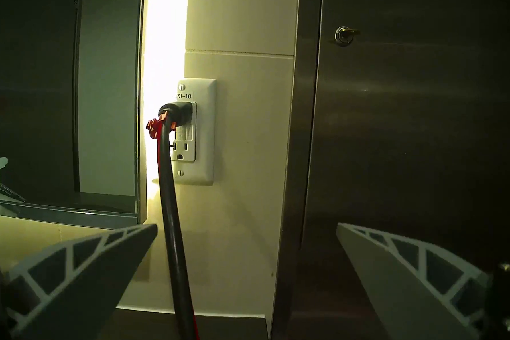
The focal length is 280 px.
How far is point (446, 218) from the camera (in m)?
0.34
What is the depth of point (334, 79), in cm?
30.6
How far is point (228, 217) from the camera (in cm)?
33.4
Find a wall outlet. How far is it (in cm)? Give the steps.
Pixel: (192, 154)
Endpoints: (191, 184), (195, 78)
Span in the image = √((195 − 191)² + (184 − 78)²) = 106 px
Real span ≈ 12.0 cm
Depth = focal length × real span ÷ span in the image = 280 × 12.0 ÷ 106 = 31.7 cm
